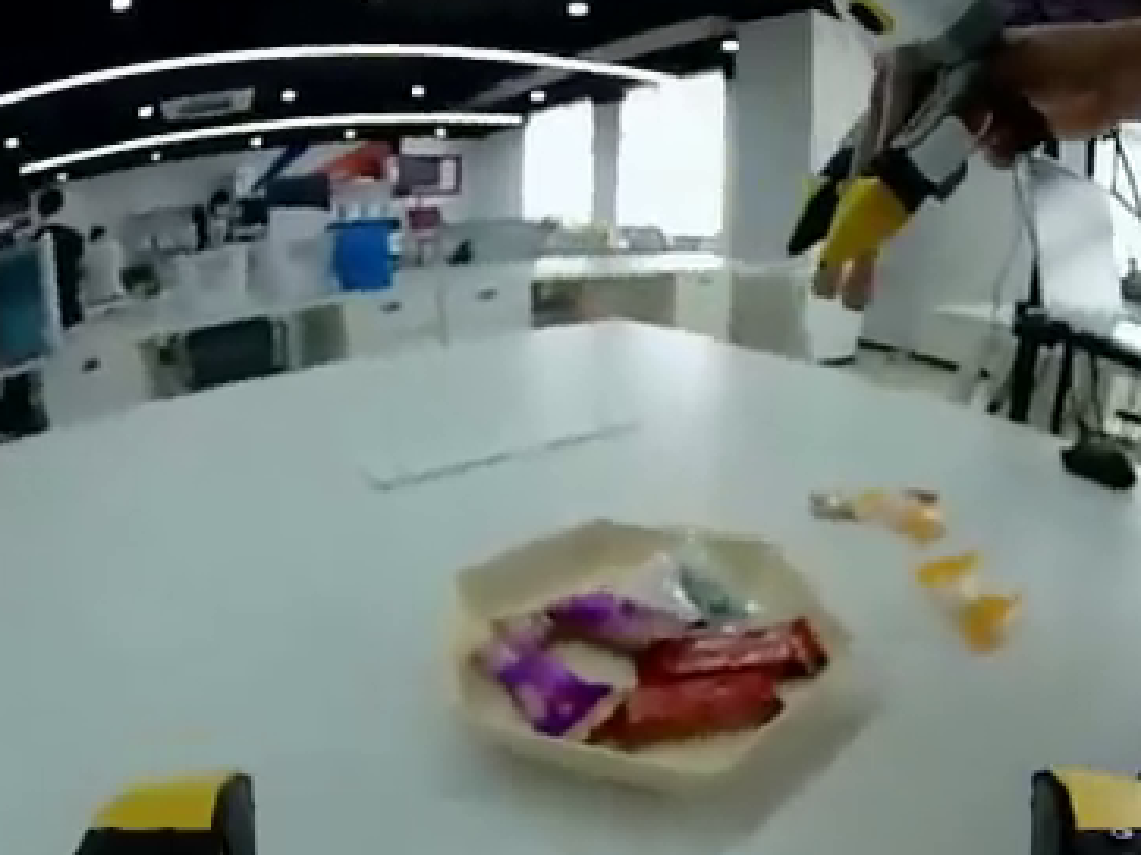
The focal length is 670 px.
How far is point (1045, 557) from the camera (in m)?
0.460
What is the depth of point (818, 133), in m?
3.821
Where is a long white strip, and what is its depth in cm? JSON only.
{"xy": [372, 117], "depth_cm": 551.9}
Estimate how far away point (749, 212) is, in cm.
436.4
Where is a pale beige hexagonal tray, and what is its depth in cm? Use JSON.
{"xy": [583, 557], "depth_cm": 42.5}
